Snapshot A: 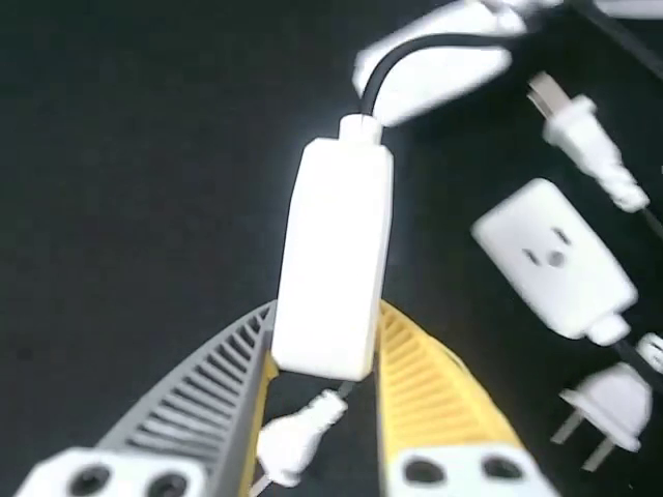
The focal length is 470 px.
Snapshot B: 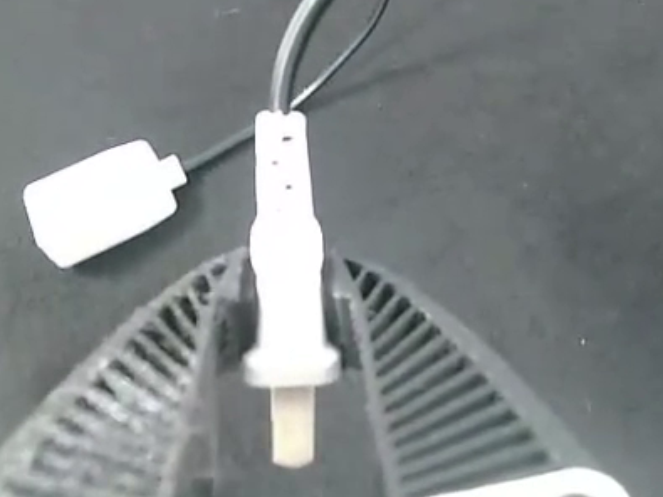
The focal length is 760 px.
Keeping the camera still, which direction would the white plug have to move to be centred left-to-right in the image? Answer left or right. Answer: Right
